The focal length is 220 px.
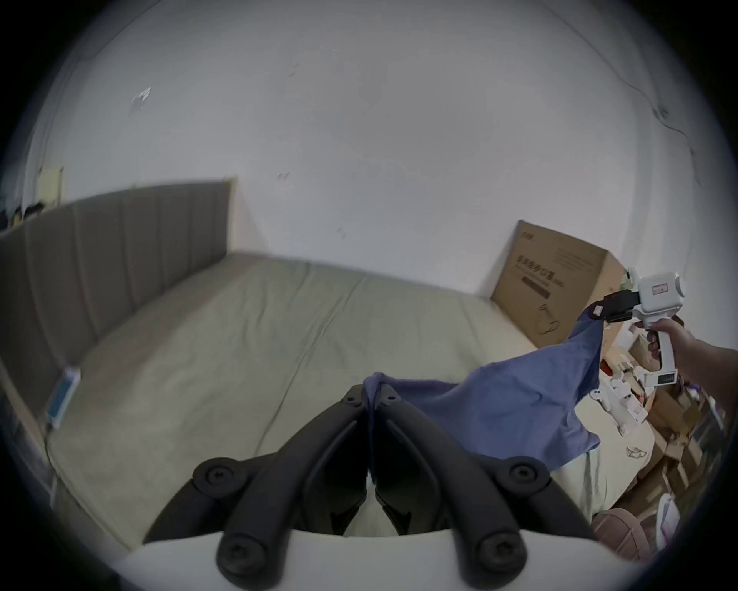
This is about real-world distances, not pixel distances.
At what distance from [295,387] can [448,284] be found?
0.99 meters

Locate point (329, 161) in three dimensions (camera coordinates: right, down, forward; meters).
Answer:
(-0.180, -0.620, 0.868)

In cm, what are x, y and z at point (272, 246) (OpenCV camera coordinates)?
(-49.4, -25.8, 102.8)

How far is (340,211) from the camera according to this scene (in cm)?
97.3

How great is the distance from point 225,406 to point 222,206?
90.2cm

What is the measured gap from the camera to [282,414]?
1.081 ft

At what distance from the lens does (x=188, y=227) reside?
610 mm

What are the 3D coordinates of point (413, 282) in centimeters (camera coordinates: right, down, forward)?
(22.2, -6.9, 109.2)

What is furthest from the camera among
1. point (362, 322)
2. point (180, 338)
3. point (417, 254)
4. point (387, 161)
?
point (417, 254)

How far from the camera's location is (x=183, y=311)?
1.594 feet

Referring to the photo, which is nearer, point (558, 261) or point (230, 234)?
point (558, 261)

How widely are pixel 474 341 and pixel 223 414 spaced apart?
73.7cm

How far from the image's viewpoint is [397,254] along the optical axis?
42.19 inches

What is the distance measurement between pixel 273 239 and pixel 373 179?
1.875ft

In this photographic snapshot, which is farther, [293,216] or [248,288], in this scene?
[293,216]

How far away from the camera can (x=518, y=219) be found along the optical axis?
993 millimetres

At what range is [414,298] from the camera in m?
0.92

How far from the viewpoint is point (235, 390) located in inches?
13.46

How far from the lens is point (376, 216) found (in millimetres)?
990

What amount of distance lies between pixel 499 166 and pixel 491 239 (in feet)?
1.32

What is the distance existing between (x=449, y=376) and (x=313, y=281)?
609mm

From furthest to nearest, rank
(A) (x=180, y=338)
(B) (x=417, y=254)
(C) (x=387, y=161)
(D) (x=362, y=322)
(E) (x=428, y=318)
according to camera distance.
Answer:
(B) (x=417, y=254) → (C) (x=387, y=161) → (E) (x=428, y=318) → (D) (x=362, y=322) → (A) (x=180, y=338)
